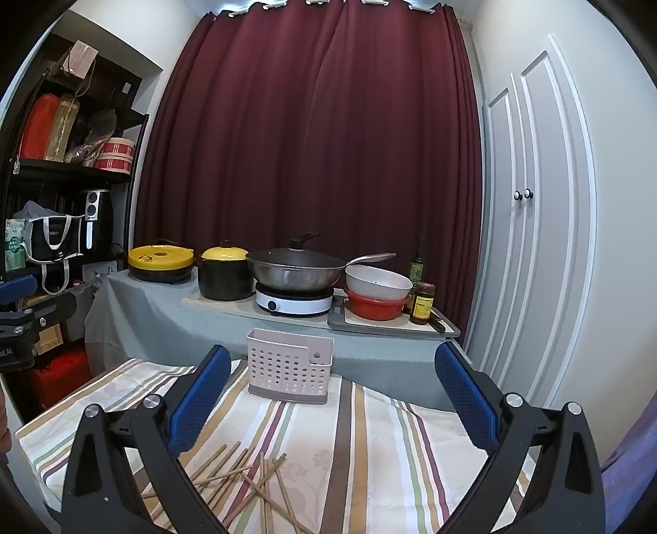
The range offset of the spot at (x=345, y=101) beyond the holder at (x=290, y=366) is 453 mm.
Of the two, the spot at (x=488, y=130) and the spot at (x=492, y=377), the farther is the spot at (x=488, y=130).
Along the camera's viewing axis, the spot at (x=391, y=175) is 1048 mm out.
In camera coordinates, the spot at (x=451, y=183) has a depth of 905 mm.
